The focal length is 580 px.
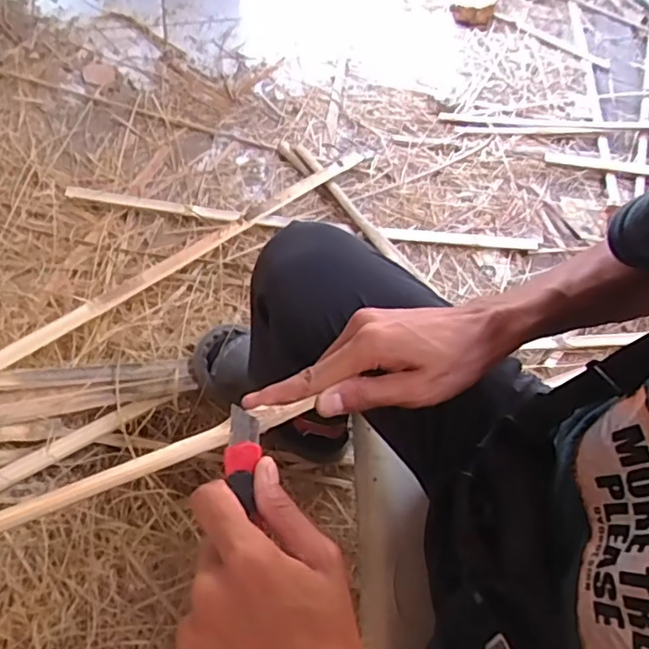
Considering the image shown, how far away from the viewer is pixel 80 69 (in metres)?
1.258

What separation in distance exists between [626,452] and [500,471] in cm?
14.9

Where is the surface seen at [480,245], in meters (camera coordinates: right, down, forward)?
(0.302, -0.154, 1.131)

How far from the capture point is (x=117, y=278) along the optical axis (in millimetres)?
1040

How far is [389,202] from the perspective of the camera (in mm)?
1157

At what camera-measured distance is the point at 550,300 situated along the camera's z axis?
428mm

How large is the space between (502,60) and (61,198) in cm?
100.6

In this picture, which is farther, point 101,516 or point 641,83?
point 641,83

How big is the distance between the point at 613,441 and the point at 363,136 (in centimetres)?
98.1

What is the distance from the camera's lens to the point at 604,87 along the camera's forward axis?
1290 mm

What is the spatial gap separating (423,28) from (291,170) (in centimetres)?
53.5

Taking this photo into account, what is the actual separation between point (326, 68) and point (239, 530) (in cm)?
120.4

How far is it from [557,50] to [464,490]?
1.212 meters

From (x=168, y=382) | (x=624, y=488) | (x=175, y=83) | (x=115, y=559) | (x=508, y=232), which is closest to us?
(x=624, y=488)

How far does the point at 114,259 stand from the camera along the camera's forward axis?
3.443 feet

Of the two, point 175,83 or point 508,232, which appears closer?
point 508,232

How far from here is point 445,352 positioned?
388mm

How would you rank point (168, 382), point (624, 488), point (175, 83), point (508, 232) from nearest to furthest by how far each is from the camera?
point (624, 488), point (168, 382), point (508, 232), point (175, 83)

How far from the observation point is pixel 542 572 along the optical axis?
0.483 m

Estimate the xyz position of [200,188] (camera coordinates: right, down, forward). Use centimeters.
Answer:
(-24.8, -27.1, 116.2)

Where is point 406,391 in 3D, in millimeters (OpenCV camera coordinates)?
(54, 44, 383)

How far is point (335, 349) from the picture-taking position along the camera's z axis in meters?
0.405

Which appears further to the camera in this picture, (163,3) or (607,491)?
(163,3)
